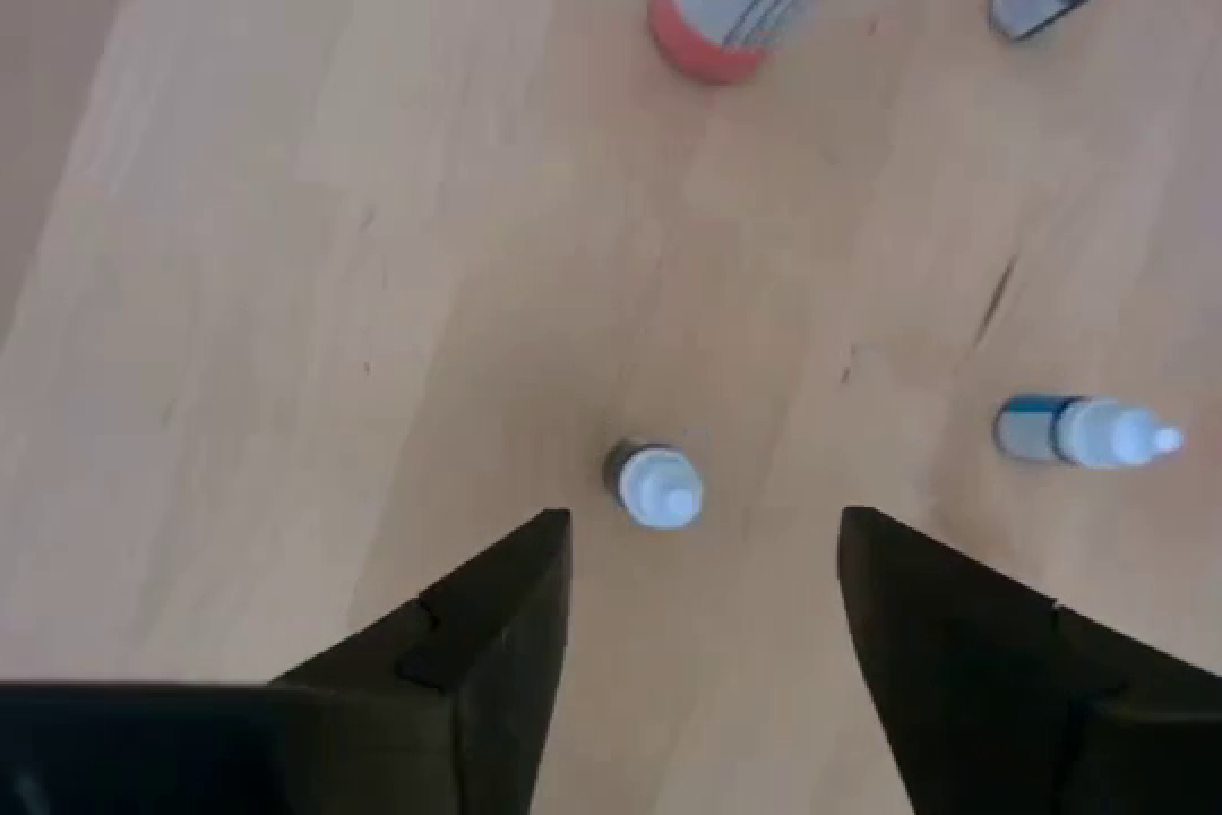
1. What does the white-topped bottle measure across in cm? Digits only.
2.5
